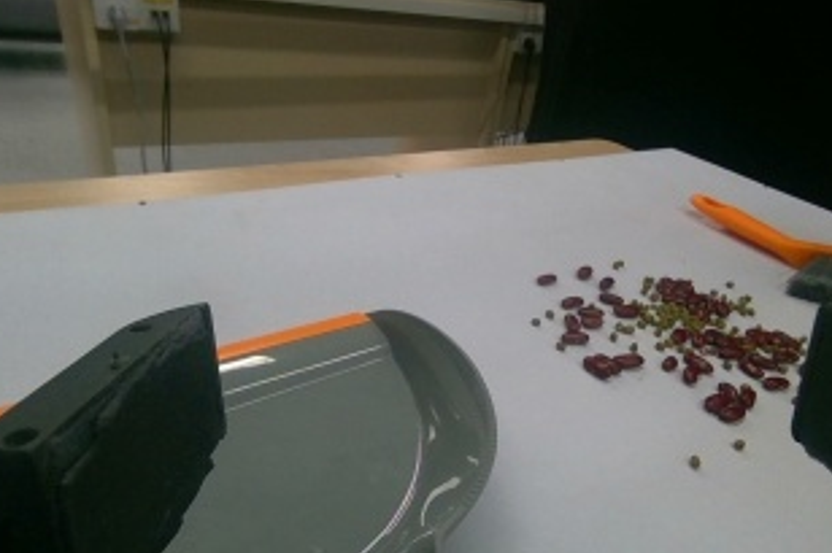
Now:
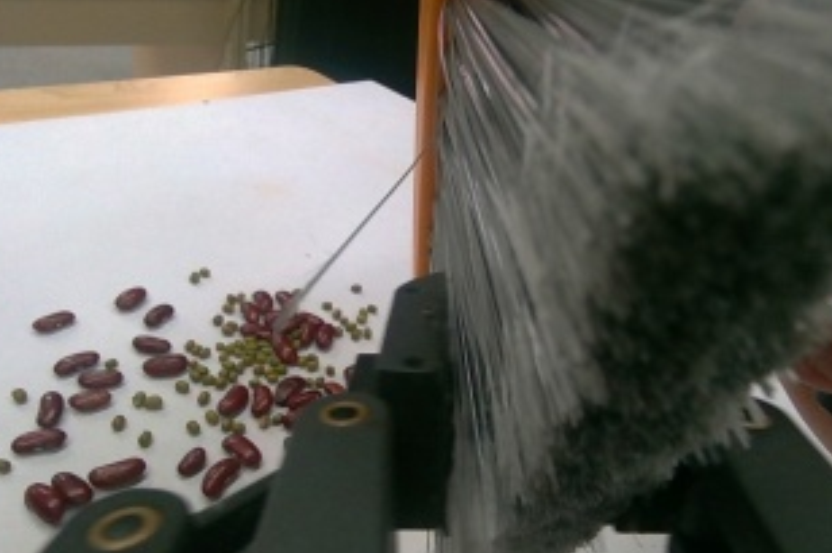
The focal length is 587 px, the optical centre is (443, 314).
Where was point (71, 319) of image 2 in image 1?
[554, 279]
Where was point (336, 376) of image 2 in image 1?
[740, 334]
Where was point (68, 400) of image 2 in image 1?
[580, 320]
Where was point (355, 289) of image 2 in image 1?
[729, 285]
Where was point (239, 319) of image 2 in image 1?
[657, 293]
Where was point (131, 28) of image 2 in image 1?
[414, 121]
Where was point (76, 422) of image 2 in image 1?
[587, 333]
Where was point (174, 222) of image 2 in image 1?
[583, 232]
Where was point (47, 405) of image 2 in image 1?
[571, 321]
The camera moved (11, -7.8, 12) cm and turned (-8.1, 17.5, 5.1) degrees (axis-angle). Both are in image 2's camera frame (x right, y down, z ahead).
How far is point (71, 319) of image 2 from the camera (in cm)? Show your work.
Match in image 1: (554, 279)
Lens distortion: small
With the camera's turn undone = (554, 279) rotated by (8.1, -17.5, -5.1) degrees = (366, 193)
Shift in x = 366 - 71 = 295 px
Pixels from centre = 366 - 443 = -77 px
Depth = (focal length * move right - pixels from centre * move ahead) / shift = (587 * 11 - (-77) * 12) / 295 = (6457 - (-924)) / 295 = 7381 / 295 = 25.0 cm
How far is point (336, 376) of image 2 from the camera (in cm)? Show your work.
Match in image 1: (740, 334)
Lens distortion: small
With the camera's turn undone = (740, 334) rotated by (8.1, -17.5, -5.1) degrees = (538, 236)
Shift in x = 538 - 336 = 202 px
Pixels from centre = 538 - 443 = 95 px
Depth = (focal length * move right - pixels from centre * move ahead) / shift = (587 * 11 - 95 * 12) / 202 = (6457 - 1140) / 202 = 5317 / 202 = 26.3 cm
